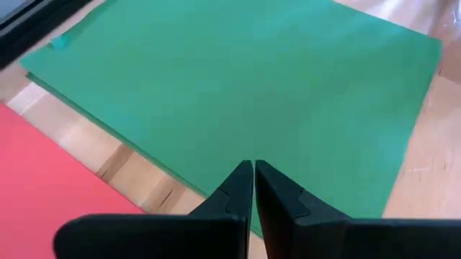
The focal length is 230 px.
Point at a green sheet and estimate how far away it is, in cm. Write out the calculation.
Position in the image: (223, 82)
Edges: (23, 62), (415, 119)
Size in the image = √((415 - 23)² + (119 - 62)²) = 396 px
Actual size ≈ 35.4 cm
Distance = focal length × actual size / size in the image = 230 × 35.4 / 396 = 20.6 cm
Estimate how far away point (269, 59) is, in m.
0.217
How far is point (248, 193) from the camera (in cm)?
7.1
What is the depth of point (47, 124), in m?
0.192
